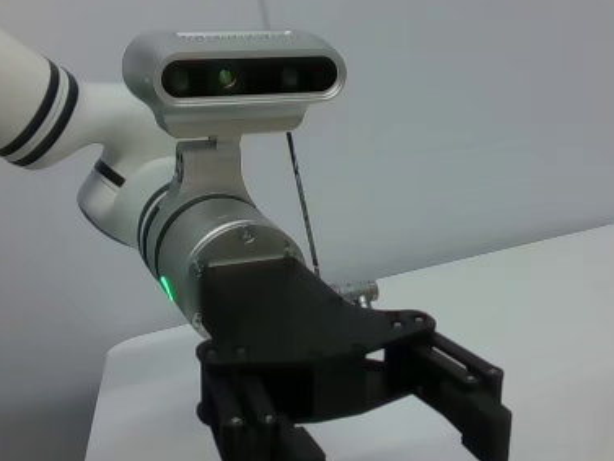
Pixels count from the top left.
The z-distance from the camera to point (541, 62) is thirty-four inches.
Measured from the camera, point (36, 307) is thirty-three inches away.
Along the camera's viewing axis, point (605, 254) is thirty-two inches out.
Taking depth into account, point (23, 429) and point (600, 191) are twenty-two inches apart.
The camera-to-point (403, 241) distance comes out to thirty-five inches.
